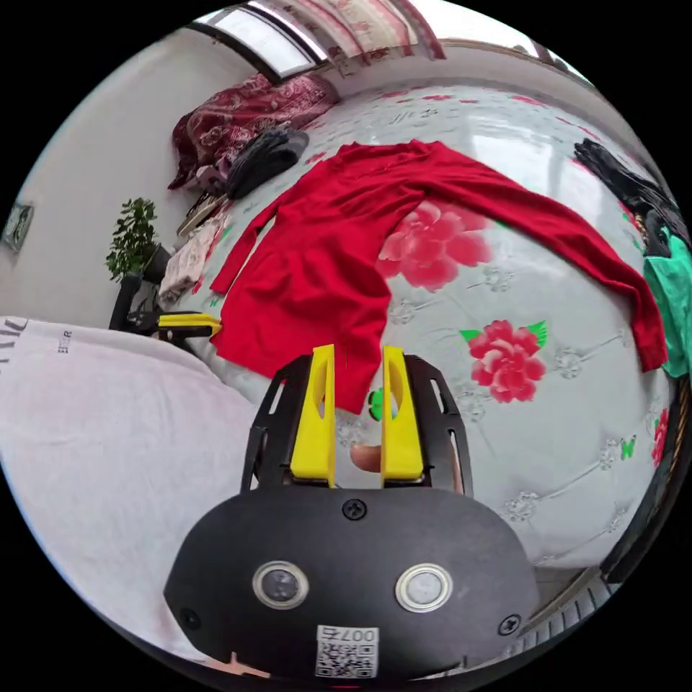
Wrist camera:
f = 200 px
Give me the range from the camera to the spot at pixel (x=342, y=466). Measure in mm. That's 184 millimeters.
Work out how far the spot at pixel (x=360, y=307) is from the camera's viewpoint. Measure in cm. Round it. About 22 centimeters.
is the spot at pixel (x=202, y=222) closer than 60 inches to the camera yes
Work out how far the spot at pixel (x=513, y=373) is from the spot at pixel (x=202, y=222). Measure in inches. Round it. They're about 49 inches apart.
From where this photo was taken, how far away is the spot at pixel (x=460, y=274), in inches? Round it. The camera is 7 inches from the spot at pixel (x=460, y=274).
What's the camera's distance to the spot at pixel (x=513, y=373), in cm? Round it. 14 centimeters or so.
